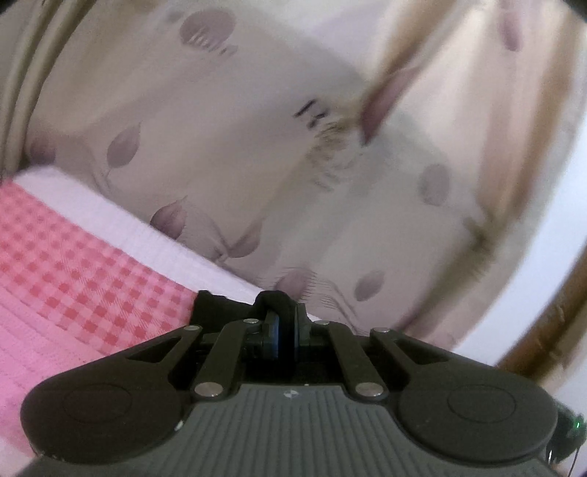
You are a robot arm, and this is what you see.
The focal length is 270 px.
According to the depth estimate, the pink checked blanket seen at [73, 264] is 25.5 cm from the camera.
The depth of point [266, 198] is 41.8 cm.
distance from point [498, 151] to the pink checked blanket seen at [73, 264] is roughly 72.6 cm
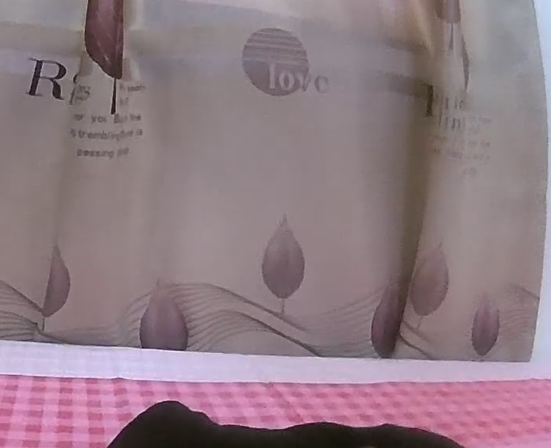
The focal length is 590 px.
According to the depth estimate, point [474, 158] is 68.7 cm from the camera.
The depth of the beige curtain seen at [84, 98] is 55.3 cm.
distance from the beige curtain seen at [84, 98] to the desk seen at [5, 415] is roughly 31.3 cm
